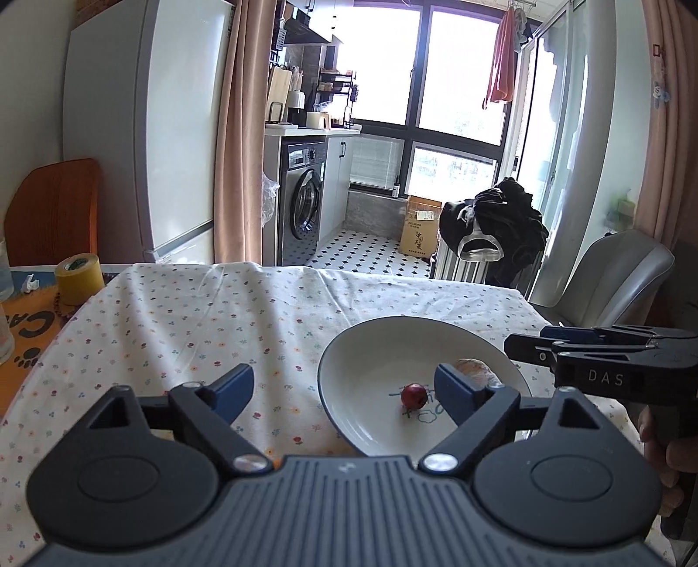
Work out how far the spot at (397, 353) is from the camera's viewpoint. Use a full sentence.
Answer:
The distance between the lens and the spot at (397, 353) is 0.347 m.
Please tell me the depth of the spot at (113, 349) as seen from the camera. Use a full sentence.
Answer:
In this image, the depth of the spot at (113, 349) is roughly 0.298 m.
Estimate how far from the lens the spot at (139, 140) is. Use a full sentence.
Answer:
The distance between the lens and the spot at (139, 140) is 0.711 m.
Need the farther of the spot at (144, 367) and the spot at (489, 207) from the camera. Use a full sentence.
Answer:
Given the spot at (144, 367) and the spot at (489, 207), the farther one from the lens is the spot at (489, 207).
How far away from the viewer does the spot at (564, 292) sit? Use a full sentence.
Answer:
The camera is separated from the spot at (564, 292) by 1.145 m.
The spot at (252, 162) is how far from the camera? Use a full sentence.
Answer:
The spot at (252, 162) lies at roughly 1.175 m from the camera.
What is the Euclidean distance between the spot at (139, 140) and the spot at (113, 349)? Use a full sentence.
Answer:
The spot at (113, 349) lies at a distance from the spot at (139, 140) of about 0.716 m.
